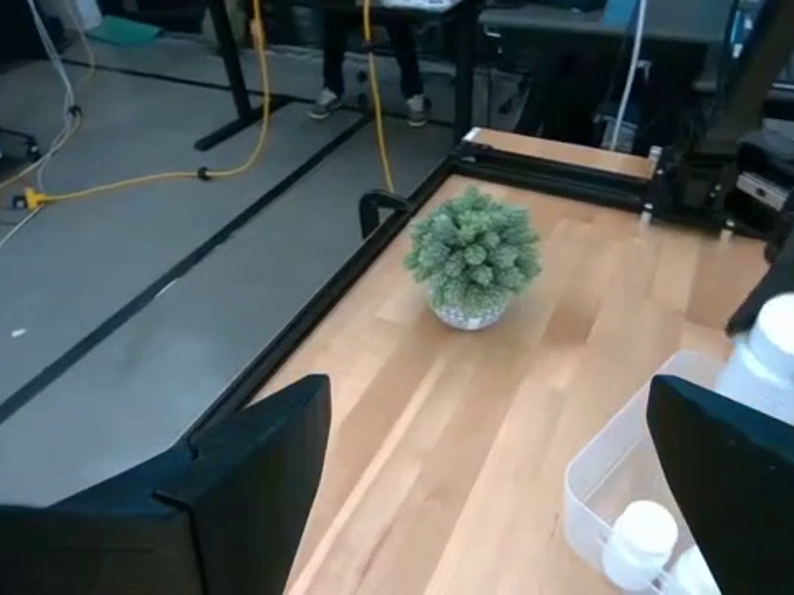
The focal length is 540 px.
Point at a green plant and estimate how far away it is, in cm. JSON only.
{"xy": [472, 257], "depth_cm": 52.5}
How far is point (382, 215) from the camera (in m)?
0.799
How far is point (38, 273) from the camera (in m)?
2.088
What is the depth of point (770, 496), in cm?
7.0
